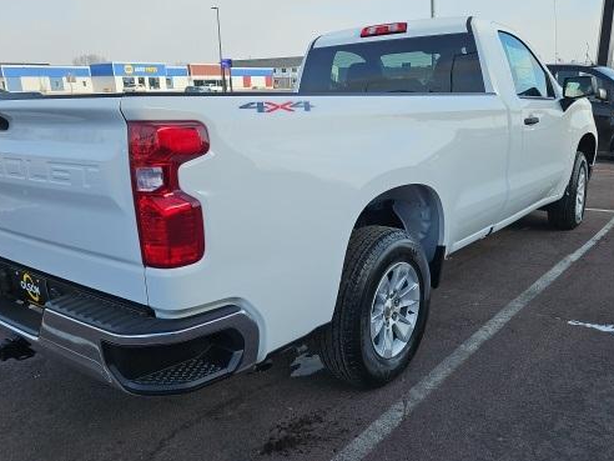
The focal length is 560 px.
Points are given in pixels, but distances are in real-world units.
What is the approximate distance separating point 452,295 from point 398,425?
1.79 metres

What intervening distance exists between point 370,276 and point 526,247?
3.31 metres

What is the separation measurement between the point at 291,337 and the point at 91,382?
151cm

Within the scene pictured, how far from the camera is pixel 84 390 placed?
3.17m

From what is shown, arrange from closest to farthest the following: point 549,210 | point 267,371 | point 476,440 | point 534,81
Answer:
point 476,440
point 267,371
point 534,81
point 549,210

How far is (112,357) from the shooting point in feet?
6.56

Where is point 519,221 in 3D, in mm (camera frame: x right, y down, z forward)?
(2518, -104, 6510)

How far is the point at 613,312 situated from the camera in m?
3.81

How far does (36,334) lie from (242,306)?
906mm

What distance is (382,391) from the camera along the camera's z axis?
2969 mm

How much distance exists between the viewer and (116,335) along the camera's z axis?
193 cm

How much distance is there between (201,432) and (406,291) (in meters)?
1.27

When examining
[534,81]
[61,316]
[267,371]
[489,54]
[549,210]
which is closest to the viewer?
[61,316]

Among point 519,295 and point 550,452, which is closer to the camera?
point 550,452

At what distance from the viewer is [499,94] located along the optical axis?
12.7 feet

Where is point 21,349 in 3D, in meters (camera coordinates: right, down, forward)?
(-1.34, 0.56, 2.71)

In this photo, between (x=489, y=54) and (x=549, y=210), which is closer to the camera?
(x=489, y=54)

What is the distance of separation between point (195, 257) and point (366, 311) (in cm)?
106

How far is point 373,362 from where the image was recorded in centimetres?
284

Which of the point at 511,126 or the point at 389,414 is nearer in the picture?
the point at 389,414

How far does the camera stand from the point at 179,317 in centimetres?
197

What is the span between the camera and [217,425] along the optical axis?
276 cm

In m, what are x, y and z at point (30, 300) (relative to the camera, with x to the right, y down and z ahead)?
(-1.26, 0.32, 2.61)
